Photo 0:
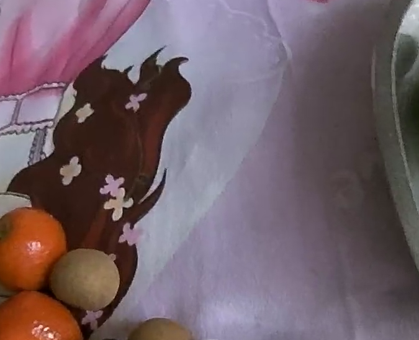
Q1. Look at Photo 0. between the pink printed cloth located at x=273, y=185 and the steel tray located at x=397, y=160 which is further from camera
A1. The pink printed cloth.

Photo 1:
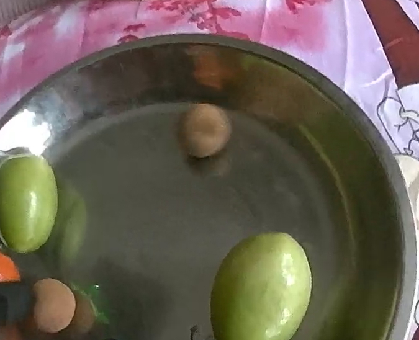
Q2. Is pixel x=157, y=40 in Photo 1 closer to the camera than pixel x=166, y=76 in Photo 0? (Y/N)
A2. N.

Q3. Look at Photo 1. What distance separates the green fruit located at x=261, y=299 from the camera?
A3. 13.4 centimetres.

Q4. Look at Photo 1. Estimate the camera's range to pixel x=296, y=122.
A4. 19.5 centimetres.

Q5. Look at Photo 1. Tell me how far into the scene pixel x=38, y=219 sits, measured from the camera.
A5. 17.9 centimetres.

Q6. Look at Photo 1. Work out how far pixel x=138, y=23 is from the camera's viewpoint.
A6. 26.6 centimetres.

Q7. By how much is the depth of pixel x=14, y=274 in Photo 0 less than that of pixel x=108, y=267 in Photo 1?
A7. 4.8 centimetres.

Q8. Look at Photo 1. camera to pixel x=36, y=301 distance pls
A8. 15.9 centimetres.

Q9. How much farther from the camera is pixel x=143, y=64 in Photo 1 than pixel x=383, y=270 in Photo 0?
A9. 9.4 centimetres.

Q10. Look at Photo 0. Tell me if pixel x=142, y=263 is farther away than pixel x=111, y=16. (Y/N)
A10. N.

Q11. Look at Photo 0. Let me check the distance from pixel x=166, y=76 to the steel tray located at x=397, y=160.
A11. 11.4 centimetres.

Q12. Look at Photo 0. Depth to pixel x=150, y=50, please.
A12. 19.3 centimetres.

